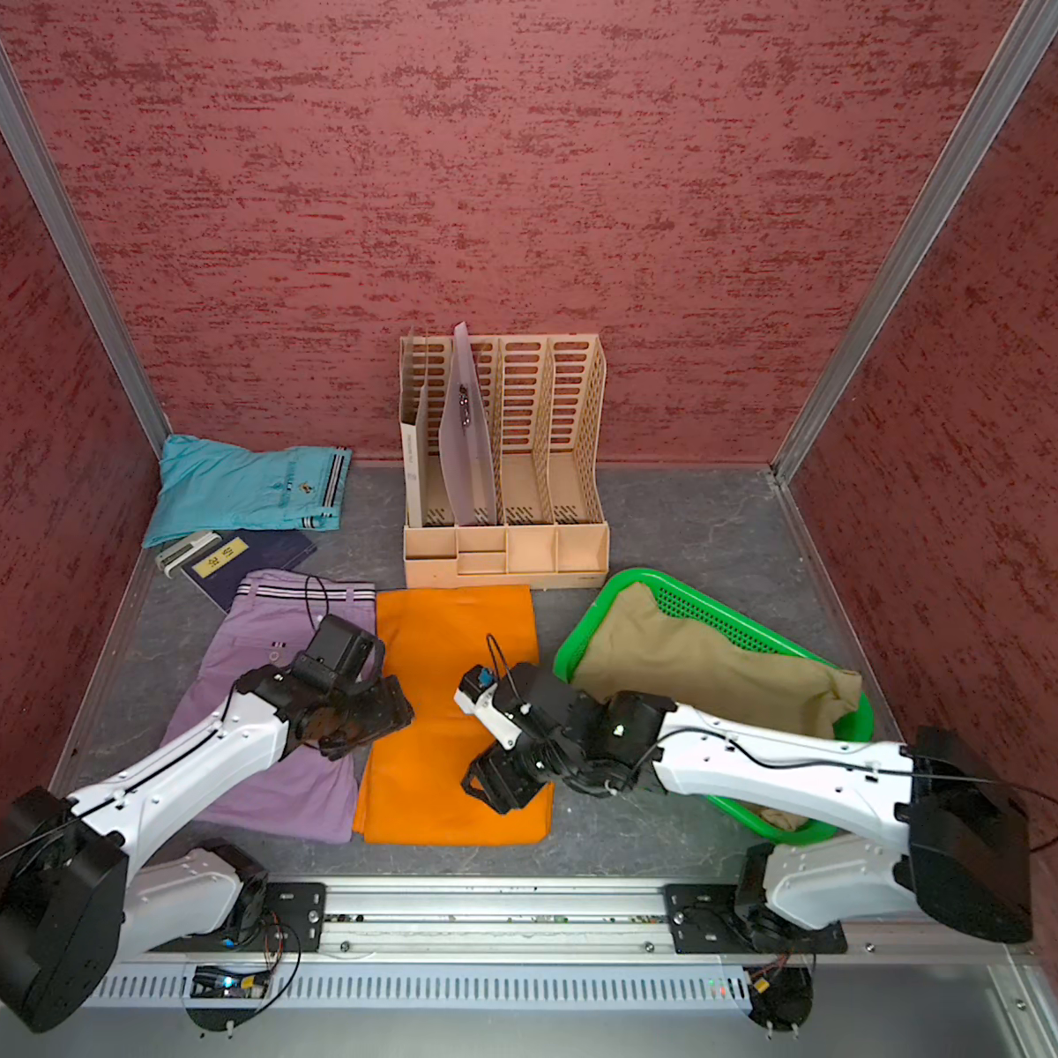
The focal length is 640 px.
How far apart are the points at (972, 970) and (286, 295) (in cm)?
126.8
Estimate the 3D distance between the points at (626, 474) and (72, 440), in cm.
94.2
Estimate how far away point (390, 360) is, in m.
1.073
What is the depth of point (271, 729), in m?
0.567
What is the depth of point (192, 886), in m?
0.579
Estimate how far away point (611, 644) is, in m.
0.918
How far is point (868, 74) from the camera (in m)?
0.766
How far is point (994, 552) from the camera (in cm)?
79.2
